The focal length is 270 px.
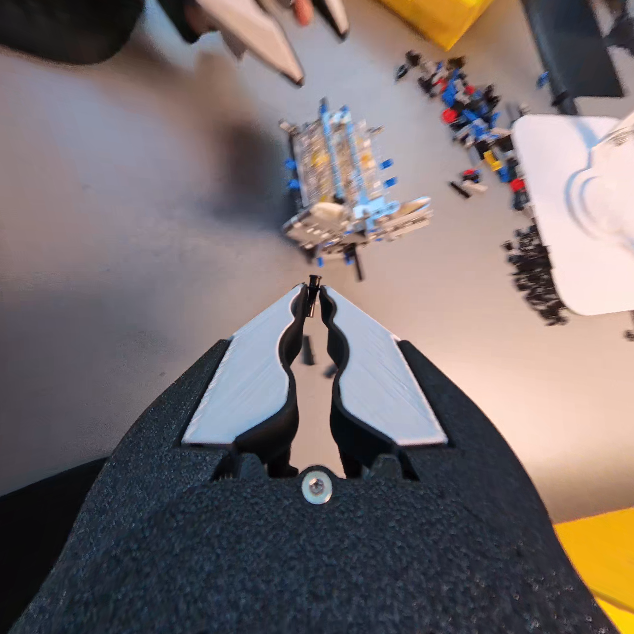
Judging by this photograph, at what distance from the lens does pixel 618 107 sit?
0.327m

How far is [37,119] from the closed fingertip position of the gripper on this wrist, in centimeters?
27.3

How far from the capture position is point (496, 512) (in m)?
0.052

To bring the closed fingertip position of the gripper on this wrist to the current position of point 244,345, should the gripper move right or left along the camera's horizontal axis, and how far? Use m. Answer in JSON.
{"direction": "left", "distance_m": 0.025}

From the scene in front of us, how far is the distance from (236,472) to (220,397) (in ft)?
0.071

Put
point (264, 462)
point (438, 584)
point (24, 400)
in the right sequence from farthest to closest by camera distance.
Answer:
point (24, 400) > point (264, 462) > point (438, 584)

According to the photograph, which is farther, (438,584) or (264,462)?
(264,462)

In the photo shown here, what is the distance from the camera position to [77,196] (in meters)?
0.208

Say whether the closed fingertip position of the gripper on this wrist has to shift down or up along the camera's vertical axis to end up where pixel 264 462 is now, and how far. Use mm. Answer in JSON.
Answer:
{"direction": "down", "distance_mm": 55}

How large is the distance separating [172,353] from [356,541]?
19.3cm

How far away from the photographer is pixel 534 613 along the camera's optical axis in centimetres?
3.8

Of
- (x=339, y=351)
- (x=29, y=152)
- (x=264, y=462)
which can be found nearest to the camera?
(x=264, y=462)

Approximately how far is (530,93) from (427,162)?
0.175 metres

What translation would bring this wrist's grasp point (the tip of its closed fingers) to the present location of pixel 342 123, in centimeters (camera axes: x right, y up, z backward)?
(1.8, 11.9, -3.1)

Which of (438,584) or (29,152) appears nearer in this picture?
(438,584)

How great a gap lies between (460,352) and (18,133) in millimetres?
403

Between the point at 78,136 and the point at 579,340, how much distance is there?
0.480 m

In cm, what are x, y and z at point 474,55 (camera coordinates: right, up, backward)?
(18.0, 29.9, -30.4)

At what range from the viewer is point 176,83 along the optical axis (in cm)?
23.9

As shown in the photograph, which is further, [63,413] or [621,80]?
[621,80]

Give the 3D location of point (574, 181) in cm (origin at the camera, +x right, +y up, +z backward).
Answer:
(27.3, 14.4, -28.2)

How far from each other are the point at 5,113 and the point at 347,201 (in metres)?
0.282

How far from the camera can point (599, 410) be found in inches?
9.70

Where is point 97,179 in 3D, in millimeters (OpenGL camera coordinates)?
(-176, 110, -213)

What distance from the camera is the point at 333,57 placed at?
0.272 meters

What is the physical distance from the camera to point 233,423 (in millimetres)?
68

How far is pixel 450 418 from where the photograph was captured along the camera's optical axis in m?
0.069
